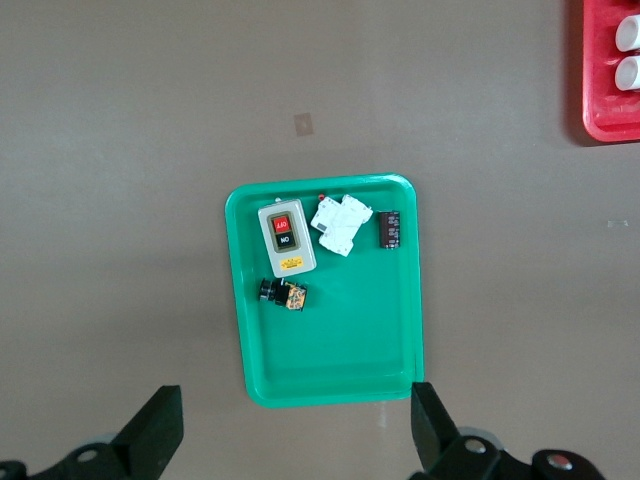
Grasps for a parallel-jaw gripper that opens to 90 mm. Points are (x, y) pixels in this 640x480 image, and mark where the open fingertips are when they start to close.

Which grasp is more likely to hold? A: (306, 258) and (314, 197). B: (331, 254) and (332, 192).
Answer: B

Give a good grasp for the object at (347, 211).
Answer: [[331, 254], [335, 192]]

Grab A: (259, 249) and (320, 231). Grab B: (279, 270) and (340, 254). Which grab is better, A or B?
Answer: A

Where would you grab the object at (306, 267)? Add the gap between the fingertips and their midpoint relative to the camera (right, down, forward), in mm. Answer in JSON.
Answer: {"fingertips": [[262, 242], [316, 229]], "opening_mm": 79, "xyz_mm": [-48, -11, 544]}

